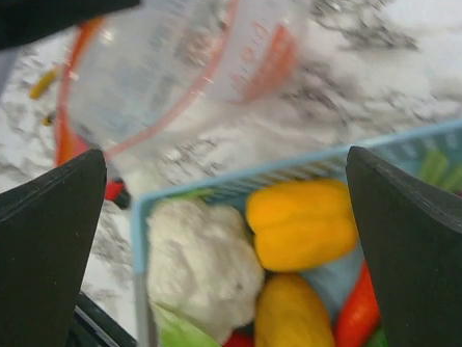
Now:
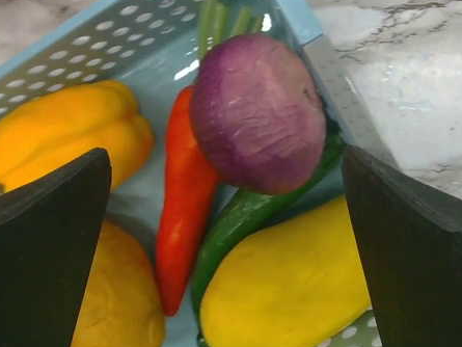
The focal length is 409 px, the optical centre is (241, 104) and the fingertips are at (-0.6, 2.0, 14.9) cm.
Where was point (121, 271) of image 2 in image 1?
[317, 325]
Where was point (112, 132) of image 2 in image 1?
[339, 223]
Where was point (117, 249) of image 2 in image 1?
[315, 308]
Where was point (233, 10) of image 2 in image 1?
[451, 162]
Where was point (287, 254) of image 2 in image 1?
out of view
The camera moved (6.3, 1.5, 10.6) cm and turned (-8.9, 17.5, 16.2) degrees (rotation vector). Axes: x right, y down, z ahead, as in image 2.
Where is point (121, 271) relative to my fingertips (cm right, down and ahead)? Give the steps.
Same point in image 1: (317, 325)
Lens distortion: small
Without the rotation = (317, 325) rotated by (8.9, -17.5, -16.2) degrees = (237, 234)
Shift in x = 237 − 121 = 116 px
Pixels from centre = 237 − 241 = -4 px
Depth = (focal length × move right − pixels from centre × move ahead) ÷ shift = (409 × 6.3 − (-4) × 10.6) ÷ 116 = (2576.7 − (-42.4)) ÷ 116 = 2619.1 ÷ 116 = 22.6 cm
Right of the camera = (x − centre x) × depth ÷ focal length = (121 − 241) × 22.6 ÷ 409 = -6.6 cm
Down from the camera = (y − centre y) × depth ÷ focal length = (271 − 104) × 22.6 ÷ 409 = 9.2 cm
Offset = (right, down, depth) − fingertips = (-6.6, 9.2, 22.6) − (-0.6, 2.0, 14.9) = (-6.0, 7.2, 7.7) cm
Between the fingers? no
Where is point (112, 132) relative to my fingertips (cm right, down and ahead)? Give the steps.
Same point in image 1: (339, 223)
Lens distortion: small
Without the rotation = (339, 223) rotated by (8.9, -17.5, -16.2) degrees = (231, 141)
Shift in x = 231 − 112 = 119 px
Pixels from centre = 231 − 241 = -10 px
Depth = (focal length × move right − pixels from centre × move ahead) ÷ shift = (409 × 6.3 − (-10) × 10.6) ÷ 119 = (2576.7 − (-106)) ÷ 119 = 2682.7 ÷ 119 = 22.5 cm
Right of the camera = (x − centre x) × depth ÷ focal length = (112 − 241) × 22.5 ÷ 409 = -7.1 cm
Down from the camera = (y − centre y) × depth ÷ focal length = (132 − 104) × 22.5 ÷ 409 = 1.5 cm
Offset = (right, down, depth) − fingertips = (-7.1, 1.5, 22.5) − (-0.6, 2.0, 14.9) = (-6.5, -0.5, 7.6) cm
Between the fingers? no
